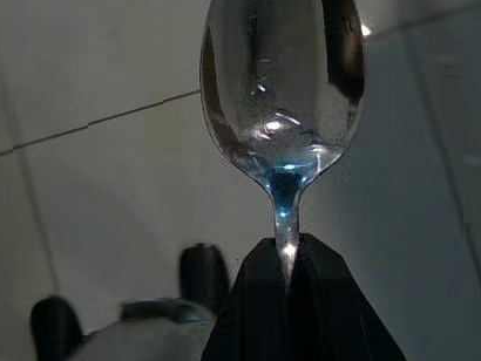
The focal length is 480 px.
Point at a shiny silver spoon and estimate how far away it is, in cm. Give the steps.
Pixel: (283, 34)
Edges: (203, 104), (361, 104)
Apparent span = 361 - 203 = 158 px
Physical span ≈ 3.9 cm
Depth = focal length · physical span / apparent span = 480 · 3.9 / 158 = 11.8 cm
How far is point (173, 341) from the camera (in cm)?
26.8
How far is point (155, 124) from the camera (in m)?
0.673
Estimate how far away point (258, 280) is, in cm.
8.4
